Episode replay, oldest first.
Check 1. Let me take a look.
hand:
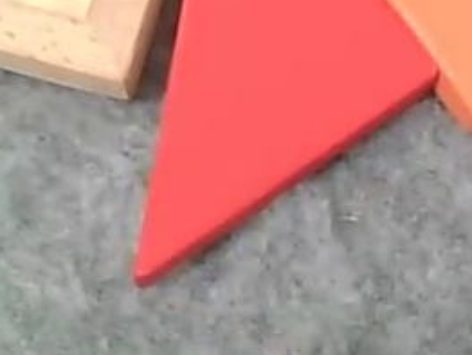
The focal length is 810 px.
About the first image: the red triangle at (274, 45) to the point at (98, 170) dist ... 4.0 centimetres
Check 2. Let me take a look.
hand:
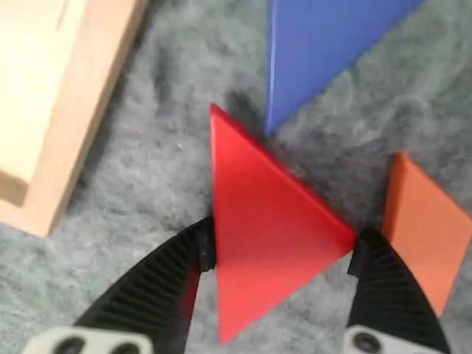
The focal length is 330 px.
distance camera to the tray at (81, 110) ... 8.6 centimetres
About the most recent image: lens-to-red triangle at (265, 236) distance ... 10.6 centimetres
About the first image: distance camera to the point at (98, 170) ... 15.6 centimetres
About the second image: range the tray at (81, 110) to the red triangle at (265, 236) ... 6.4 centimetres
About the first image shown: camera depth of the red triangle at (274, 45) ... 15.3 centimetres
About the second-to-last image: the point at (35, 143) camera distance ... 15.8 centimetres
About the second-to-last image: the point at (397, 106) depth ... 15.3 centimetres
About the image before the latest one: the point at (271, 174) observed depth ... 14.6 centimetres
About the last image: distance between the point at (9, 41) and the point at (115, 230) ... 6.6 centimetres
